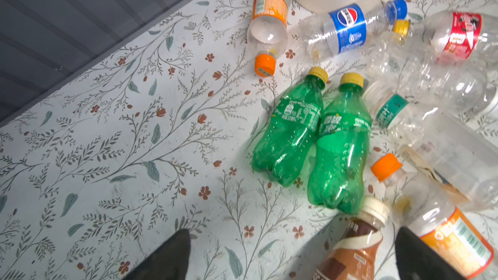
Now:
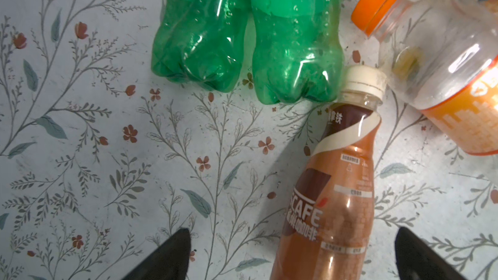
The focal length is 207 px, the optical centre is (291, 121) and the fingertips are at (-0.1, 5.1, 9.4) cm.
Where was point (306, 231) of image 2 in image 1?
out of view
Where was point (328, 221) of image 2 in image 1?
out of view
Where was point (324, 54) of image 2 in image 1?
[353, 185]
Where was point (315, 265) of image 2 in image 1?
out of view
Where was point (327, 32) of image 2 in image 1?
[357, 174]
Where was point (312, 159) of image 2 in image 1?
[333, 252]
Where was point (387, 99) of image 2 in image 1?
[388, 224]
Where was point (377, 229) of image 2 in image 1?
out of view
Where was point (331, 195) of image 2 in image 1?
out of view
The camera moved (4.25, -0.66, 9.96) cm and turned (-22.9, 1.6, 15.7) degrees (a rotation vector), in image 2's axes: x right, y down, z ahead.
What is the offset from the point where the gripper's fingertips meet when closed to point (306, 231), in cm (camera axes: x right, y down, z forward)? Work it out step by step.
Same point in image 1: out of view, so can't triangulate
Depth ≈ 12.6 cm
Right of the camera ≈ 0.9 cm
Down from the camera ≈ 6.3 cm
From the fingertips = (right, down, depth) - fingertips = (0.9, 6.3, 12.6) - (-0.1, 5.1, 9.4) = (1.0, 1.2, 3.2) cm
Would the fingertips close on that exact spot? no
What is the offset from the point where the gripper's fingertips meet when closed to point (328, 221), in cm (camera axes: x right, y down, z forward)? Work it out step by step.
Same point in image 1: out of view, so can't triangulate
Depth ≈ 12.3 cm
Right of the camera ≈ 2.2 cm
Down from the camera ≈ 5.5 cm
From the fingertips = (right, down, depth) - fingertips = (2.2, 5.5, 12.3) - (-0.1, 5.1, 9.4) = (2.3, 0.4, 2.9) cm
Would the fingertips close on that exact spot? no
